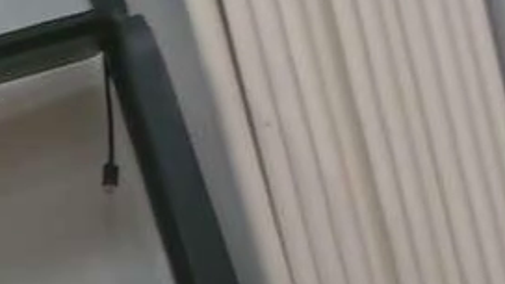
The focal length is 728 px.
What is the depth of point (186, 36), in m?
1.000
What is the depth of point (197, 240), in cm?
76.0
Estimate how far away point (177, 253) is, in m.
0.933
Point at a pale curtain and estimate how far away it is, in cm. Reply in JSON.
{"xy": [338, 67], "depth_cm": 90.7}
